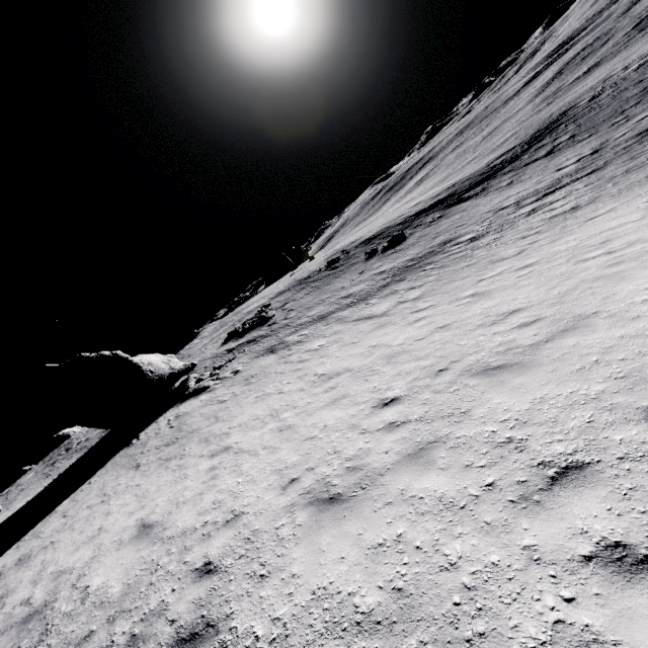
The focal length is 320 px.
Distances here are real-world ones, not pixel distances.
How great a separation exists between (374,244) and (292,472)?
103ft

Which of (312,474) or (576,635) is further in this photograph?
(312,474)

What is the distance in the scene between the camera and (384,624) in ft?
10.9

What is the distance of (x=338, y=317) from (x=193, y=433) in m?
10.2

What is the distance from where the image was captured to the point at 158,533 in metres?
7.63

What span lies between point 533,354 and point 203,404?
14.8 m

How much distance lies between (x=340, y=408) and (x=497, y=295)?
21.3 feet

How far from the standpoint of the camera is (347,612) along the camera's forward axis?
3650 millimetres

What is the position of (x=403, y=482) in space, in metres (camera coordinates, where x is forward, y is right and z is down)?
(5.09, 1.25, 2.49)

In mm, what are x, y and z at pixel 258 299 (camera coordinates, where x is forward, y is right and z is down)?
(46094, -9291, -3529)

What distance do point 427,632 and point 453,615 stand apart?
0.94ft

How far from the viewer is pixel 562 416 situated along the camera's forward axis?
15.0ft

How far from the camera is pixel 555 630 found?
102 inches

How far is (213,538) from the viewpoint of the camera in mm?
6344

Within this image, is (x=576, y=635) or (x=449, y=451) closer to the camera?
(x=576, y=635)

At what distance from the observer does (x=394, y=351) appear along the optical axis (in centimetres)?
1080

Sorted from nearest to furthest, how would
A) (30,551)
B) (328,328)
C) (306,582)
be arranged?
(306,582)
(30,551)
(328,328)

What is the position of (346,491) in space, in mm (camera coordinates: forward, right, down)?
(5598, 394, 2895)

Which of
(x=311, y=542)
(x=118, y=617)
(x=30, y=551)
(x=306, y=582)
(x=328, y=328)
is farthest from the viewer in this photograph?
(x=328, y=328)

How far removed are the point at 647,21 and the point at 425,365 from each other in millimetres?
58764

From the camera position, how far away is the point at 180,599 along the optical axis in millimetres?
5270

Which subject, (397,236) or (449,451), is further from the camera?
(397,236)

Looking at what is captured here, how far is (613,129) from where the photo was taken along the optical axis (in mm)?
21984
